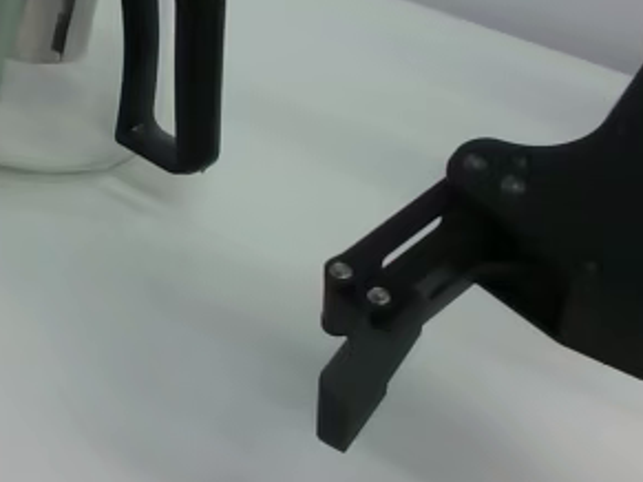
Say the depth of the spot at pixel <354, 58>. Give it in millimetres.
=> 723 millimetres
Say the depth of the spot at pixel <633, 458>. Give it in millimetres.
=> 447 millimetres
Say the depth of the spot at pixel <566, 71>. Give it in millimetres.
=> 803 millimetres
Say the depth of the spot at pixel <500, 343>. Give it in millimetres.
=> 489 millimetres
